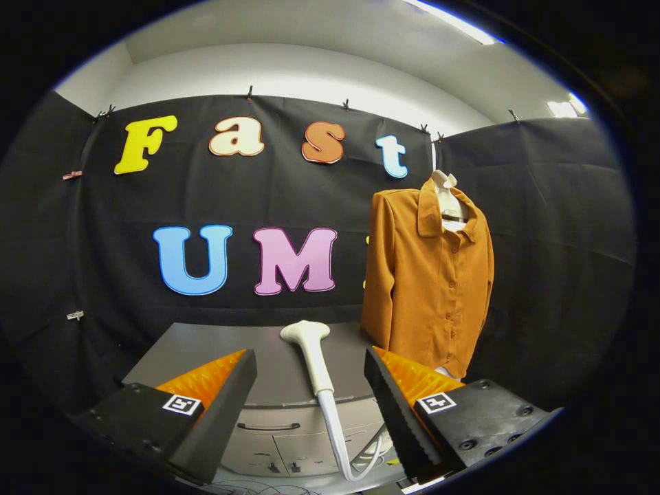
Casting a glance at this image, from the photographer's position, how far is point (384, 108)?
1091mm

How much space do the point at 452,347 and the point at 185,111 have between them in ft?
4.530

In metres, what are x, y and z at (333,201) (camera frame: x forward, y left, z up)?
(0.967, -0.018, 0.233)

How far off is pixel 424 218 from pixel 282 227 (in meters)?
0.570

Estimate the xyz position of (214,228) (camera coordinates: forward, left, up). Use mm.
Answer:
(764, 429, 86)

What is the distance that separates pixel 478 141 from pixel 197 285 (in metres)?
1.648

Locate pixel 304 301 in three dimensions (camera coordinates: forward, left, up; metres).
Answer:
(0.929, 0.105, -0.263)

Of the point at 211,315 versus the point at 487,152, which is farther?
the point at 487,152

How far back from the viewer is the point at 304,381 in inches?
12.62

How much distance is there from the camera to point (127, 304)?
60.9 cm

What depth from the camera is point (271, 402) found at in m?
0.257

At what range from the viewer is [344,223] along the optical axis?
99.2 centimetres

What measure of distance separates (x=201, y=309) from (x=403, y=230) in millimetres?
795

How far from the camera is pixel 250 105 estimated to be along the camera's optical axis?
29.92 inches

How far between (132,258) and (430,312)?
101.7 centimetres

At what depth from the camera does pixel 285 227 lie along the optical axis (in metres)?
0.883

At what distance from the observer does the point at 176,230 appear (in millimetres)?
697

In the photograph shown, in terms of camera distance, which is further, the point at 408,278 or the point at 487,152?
the point at 487,152

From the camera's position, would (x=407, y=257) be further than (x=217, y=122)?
No

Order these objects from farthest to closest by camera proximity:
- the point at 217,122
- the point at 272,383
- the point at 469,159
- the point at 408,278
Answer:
the point at 469,159, the point at 217,122, the point at 408,278, the point at 272,383

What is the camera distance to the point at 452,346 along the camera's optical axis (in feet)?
1.626

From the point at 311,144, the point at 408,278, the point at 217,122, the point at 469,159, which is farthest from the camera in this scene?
the point at 469,159

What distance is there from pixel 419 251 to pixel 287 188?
0.617m
